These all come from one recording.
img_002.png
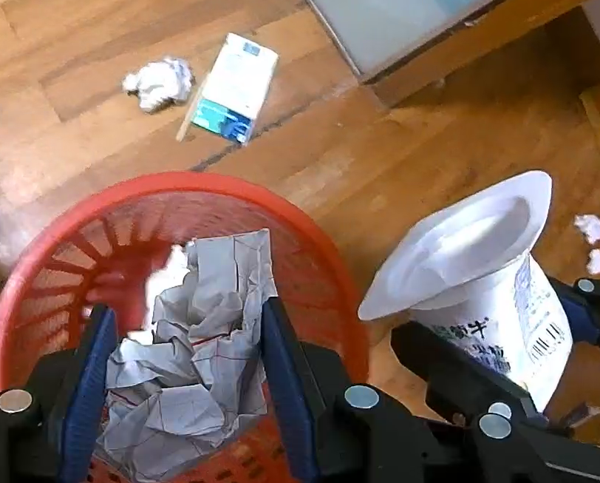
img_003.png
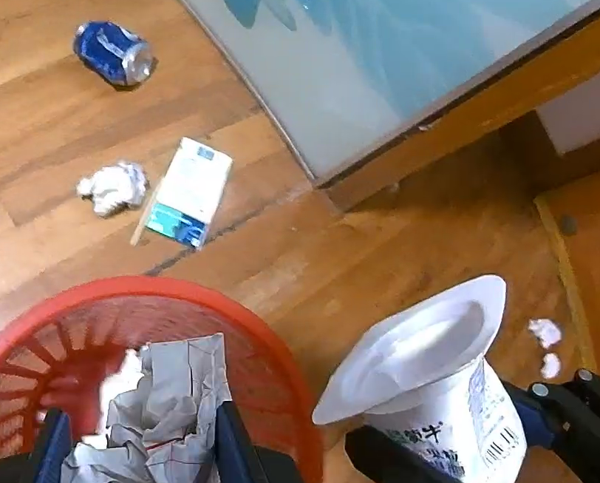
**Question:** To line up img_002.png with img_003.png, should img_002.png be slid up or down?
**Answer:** down

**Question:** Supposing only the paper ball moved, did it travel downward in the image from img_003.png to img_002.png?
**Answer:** no

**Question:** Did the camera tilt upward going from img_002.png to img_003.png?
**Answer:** yes

